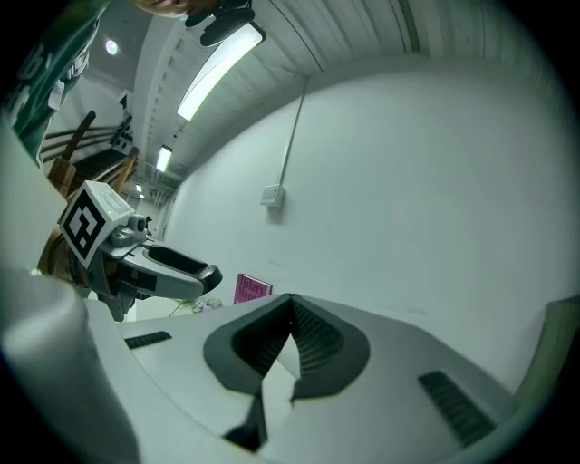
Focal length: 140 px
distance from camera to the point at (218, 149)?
Approx. 1423 mm.
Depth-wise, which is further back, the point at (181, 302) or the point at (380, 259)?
The point at (181, 302).
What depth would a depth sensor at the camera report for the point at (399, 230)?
Approx. 292 mm.
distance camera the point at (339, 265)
Approx. 360 mm.
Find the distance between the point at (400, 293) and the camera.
Approx. 255 mm.
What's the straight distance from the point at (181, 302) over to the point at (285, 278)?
Approx. 558 mm.
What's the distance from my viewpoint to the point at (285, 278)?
Approx. 448 mm.
